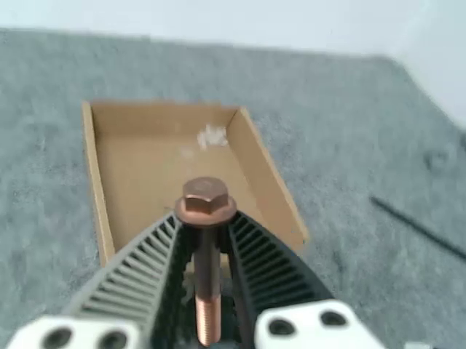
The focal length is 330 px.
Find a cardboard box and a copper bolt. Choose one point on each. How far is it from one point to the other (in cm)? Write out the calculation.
Cardboard box: pixel (144, 150), depth ≈ 31.0 cm
Copper bolt: pixel (206, 206), depth ≈ 10.8 cm
Difference in the image plane ≈ 8.1 cm
Depth difference = 31.0 - 10.8 = 20.2 cm
Distance = √(difference in the image plane² + depth difference²) = √(8.1² + 20.2²) = 21.8 cm
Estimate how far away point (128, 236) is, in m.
0.253
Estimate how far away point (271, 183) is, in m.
0.298
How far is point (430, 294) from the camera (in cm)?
32.2
